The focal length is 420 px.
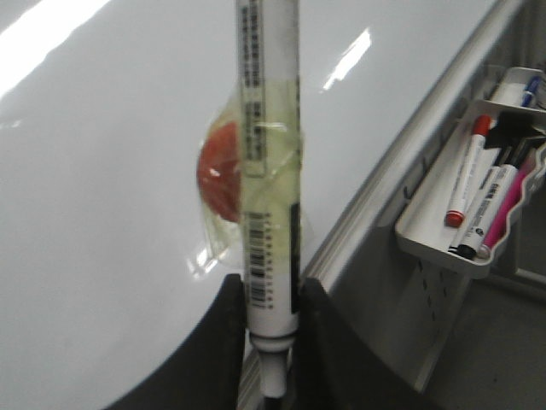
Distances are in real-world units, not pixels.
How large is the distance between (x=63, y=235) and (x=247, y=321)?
0.125 metres

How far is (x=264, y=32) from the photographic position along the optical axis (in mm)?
92

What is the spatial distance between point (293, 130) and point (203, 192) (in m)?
0.030

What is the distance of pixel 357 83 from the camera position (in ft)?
0.839

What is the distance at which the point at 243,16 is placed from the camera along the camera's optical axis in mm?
92

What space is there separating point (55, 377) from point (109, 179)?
0.284 feet

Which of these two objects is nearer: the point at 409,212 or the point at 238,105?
the point at 238,105

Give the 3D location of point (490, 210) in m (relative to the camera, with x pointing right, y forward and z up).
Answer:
(0.188, 0.368, -0.020)

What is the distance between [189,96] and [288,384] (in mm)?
155

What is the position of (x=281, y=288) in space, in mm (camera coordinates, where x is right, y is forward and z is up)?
(2, 98, -23)

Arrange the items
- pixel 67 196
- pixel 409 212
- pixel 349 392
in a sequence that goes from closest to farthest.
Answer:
pixel 349 392
pixel 67 196
pixel 409 212

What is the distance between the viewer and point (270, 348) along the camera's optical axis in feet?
0.332

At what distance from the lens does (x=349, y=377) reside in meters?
0.069

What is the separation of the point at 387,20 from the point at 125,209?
0.202 meters

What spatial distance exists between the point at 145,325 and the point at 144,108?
10.7 cm

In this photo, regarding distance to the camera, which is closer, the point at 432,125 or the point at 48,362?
the point at 48,362

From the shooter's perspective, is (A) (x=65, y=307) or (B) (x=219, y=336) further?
(A) (x=65, y=307)

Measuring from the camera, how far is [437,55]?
0.930ft

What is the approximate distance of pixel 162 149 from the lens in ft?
0.706

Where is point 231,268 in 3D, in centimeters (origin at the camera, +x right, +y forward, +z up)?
(-2.1, 20.7, -4.0)

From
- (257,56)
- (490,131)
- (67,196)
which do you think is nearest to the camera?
(257,56)

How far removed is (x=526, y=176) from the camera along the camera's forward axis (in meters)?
0.391

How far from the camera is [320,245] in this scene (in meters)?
0.223
